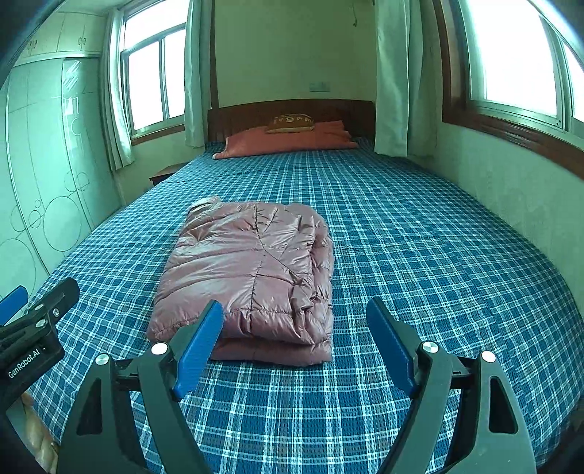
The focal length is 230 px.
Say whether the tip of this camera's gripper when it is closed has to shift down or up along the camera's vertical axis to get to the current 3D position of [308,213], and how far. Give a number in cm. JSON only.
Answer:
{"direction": "up", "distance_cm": 9.9}

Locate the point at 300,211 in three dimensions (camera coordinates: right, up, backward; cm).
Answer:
(1.2, 6.8, -47.0)

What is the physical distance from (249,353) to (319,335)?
0.097m

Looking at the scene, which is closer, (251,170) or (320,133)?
(251,170)

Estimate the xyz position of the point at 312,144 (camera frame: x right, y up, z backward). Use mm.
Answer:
(121, 683, -1444)

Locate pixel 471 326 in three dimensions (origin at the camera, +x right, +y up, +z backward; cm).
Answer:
(29.7, -14.1, -26.9)

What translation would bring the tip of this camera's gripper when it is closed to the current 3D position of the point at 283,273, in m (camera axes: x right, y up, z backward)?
(-0.018, -0.005, -0.173)

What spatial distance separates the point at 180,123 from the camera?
5.944 ft

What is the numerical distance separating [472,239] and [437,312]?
0.324 meters

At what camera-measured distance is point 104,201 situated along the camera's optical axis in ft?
6.079

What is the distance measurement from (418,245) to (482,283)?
0.182 m

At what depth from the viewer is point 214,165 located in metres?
1.216

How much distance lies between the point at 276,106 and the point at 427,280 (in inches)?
74.41

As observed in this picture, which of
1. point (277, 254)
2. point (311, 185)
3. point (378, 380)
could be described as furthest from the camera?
point (311, 185)

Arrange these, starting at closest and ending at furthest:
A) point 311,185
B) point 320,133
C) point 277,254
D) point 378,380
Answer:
point 378,380, point 277,254, point 311,185, point 320,133

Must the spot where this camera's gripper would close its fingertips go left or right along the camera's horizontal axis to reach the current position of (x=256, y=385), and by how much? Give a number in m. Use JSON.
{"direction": "left", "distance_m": 0.050}

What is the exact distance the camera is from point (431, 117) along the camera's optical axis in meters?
0.843

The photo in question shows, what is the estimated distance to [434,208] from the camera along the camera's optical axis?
625 millimetres

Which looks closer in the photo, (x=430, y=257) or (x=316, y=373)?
(x=316, y=373)

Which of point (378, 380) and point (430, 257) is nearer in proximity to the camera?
point (378, 380)

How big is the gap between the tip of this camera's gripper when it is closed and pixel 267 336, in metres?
0.138

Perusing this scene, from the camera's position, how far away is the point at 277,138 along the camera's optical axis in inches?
57.95

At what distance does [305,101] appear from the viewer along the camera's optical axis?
5.528ft

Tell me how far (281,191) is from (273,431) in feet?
2.307

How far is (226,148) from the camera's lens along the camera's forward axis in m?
1.553

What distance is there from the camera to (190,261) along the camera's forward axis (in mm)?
345

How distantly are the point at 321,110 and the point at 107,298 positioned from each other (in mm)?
1988
